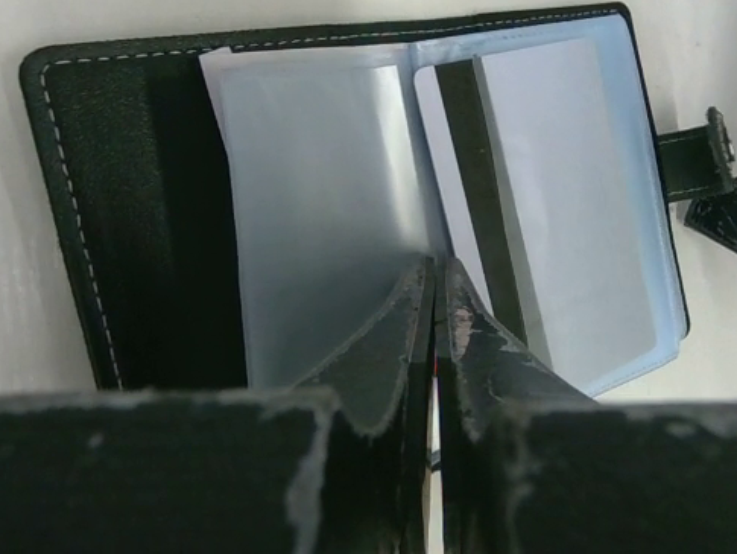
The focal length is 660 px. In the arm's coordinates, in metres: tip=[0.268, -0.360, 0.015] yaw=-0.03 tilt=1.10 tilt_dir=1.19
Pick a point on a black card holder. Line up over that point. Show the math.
Black card holder: pixel (114, 93)
Where the gripper would land: (418, 272)
Offset right in the image ≈ -0.067 m
Offset up in the image ≈ 0.033 m
Image right, in the arm's axes = (cos(yaw), sin(yaw)) = (cos(-0.03), sin(-0.03)) = (1.000, -0.030)
Image up, in the arm's axes = (-sin(yaw), cos(yaw)) = (0.030, 1.000)
Move = offset right × image right + offset up × image up = -0.067 × (1.000, -0.030) + 0.033 × (0.030, 1.000) = (-0.066, 0.035) m
New position = tip + move = (0.268, -0.360) + (-0.066, 0.035) = (0.202, -0.325) m
Length of the move = √((-0.066)² + 0.035²) = 0.075 m
Lined up before the move (within 0.02 m)? 0.075 ≥ 0.02, so no
